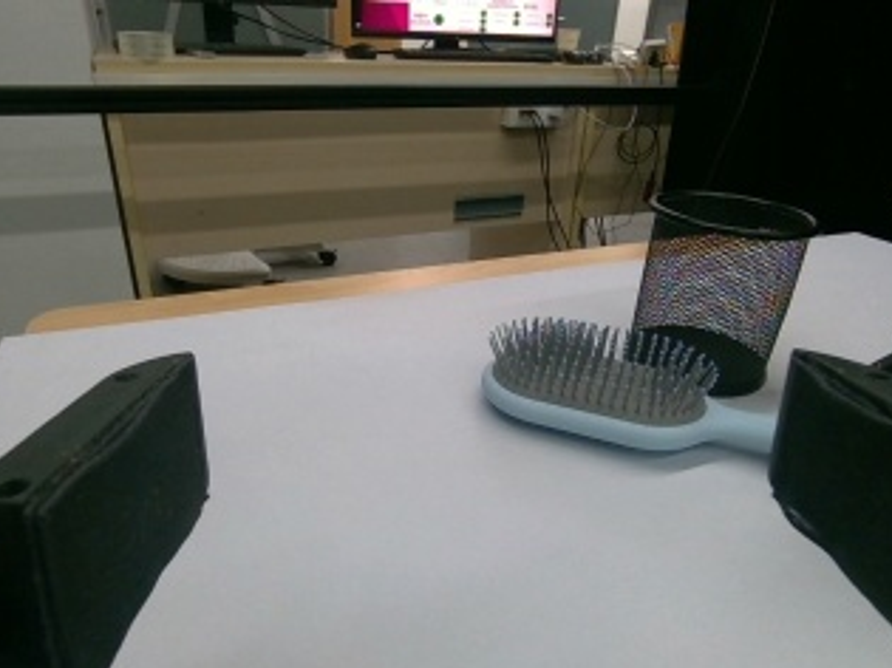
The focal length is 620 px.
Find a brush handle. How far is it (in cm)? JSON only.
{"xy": [734, 428], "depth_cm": 30.0}
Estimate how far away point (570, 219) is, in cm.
176.5
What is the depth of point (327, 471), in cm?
28.1
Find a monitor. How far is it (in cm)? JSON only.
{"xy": [499, 29], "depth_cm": 176.5}
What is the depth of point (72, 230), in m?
1.27
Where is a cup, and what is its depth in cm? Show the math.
Location: (729, 239)
Opposite edges: (646, 263), (785, 312)
Apparent span = √((785 − 646)² + (312 − 263)²) = 147 px
Physical span ≈ 7.9 cm
Depth = focal length × physical span ÷ apparent span = 620 × 7.9 ÷ 147 = 33.3 cm
